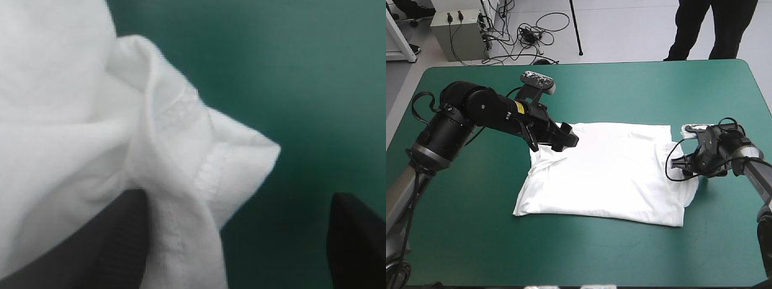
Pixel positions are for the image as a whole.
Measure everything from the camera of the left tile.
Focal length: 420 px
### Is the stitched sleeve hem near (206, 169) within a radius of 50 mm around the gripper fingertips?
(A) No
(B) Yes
(B)

